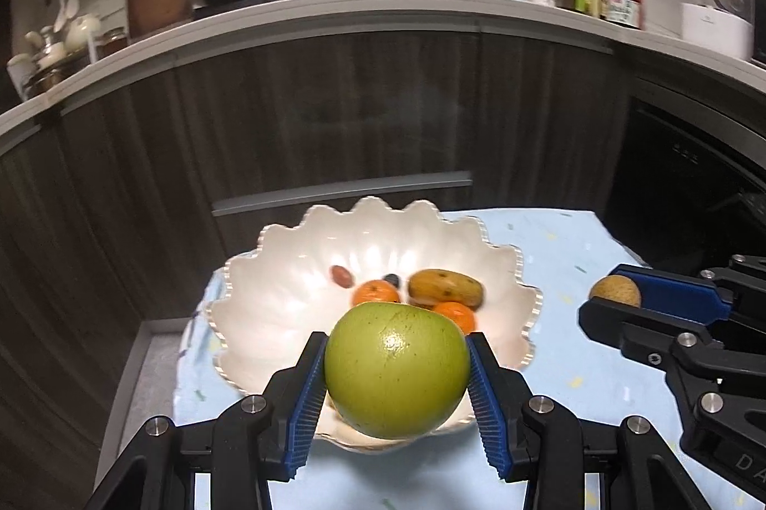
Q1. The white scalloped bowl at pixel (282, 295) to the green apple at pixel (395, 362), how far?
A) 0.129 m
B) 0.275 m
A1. B) 0.275 m

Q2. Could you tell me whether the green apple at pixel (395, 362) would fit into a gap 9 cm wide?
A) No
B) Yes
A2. B) Yes

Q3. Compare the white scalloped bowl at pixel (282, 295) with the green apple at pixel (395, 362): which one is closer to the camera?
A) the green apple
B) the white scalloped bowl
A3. A) the green apple

